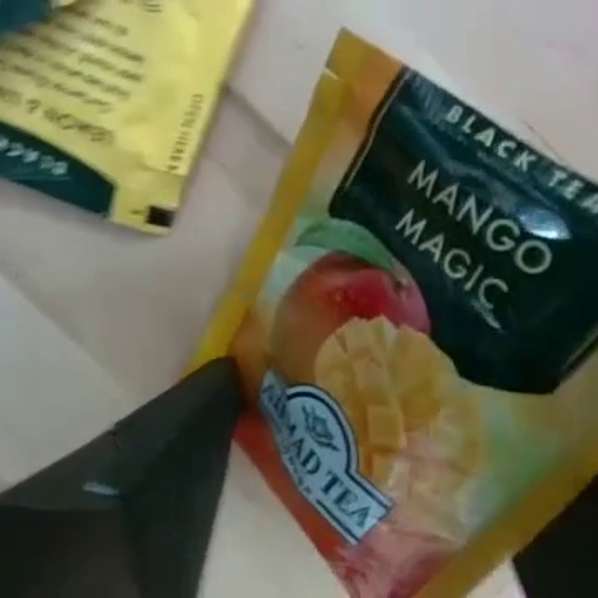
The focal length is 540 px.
What planar nudge makes the fingers point straight at the mango black tea sachet seen at [482, 359]? Tell me briefly.

Shift 1.0 centimetres to the right and 2.7 centimetres up.

